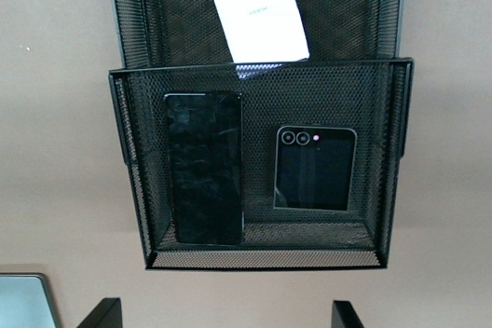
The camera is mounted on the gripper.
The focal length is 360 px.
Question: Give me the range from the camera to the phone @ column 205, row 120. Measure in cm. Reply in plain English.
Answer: The distance between the lens and the phone @ column 205, row 120 is 32.9 centimeters.

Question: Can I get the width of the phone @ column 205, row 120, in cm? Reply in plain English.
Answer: The real-world width of the phone @ column 205, row 120 is close to 6.8 centimeters.

